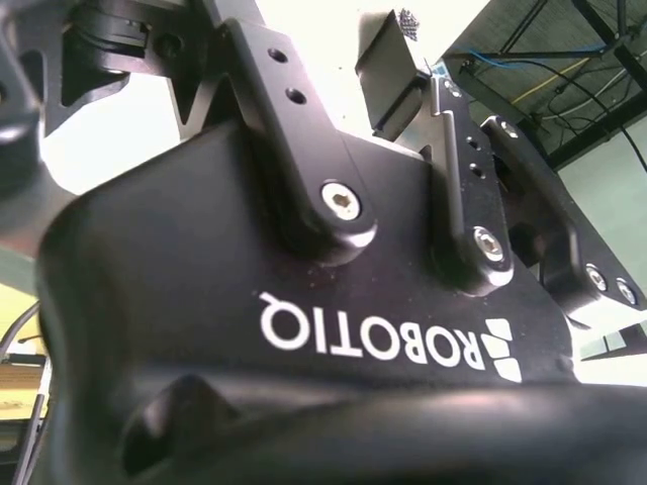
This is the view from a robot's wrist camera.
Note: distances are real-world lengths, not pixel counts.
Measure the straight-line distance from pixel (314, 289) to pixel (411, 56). 0.113 m.
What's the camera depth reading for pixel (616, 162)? 1.503 m.
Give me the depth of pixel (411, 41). 0.153 m.
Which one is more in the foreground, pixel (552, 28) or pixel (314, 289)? Pixel (314, 289).
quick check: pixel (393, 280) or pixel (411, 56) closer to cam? Pixel (393, 280).
